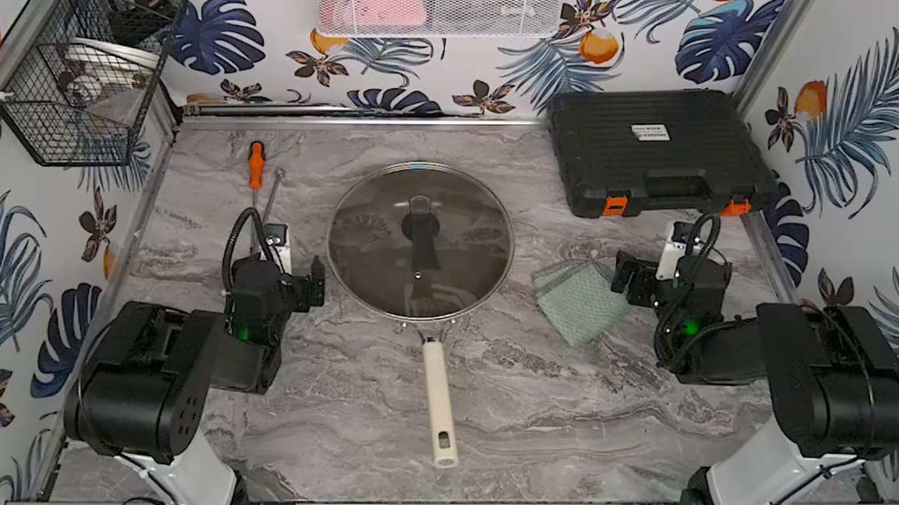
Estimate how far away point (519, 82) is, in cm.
119.9
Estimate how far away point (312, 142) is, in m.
1.216
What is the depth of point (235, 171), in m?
1.172
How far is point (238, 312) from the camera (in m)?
0.750
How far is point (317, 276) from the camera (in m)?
0.901
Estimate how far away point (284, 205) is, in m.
1.123
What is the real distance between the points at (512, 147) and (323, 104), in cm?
42.7
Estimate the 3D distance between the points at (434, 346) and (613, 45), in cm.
67.0
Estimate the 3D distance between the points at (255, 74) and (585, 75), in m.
0.669
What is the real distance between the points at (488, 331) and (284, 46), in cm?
65.6
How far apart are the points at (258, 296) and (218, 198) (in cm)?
43.9
